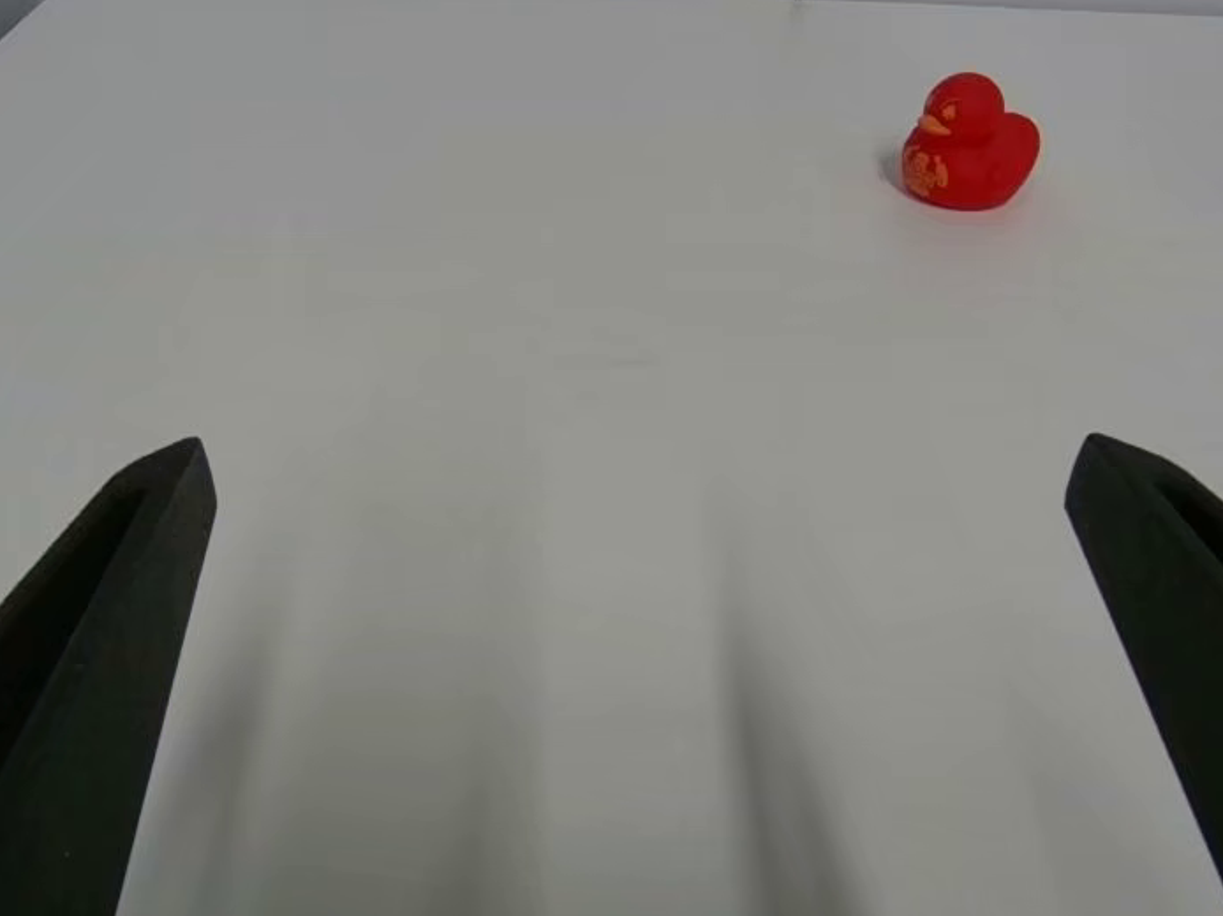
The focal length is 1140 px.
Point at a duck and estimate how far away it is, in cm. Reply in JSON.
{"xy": [970, 143], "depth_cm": 39.0}
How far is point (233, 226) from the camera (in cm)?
37.7
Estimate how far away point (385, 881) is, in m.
0.200
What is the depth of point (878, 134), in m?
0.453
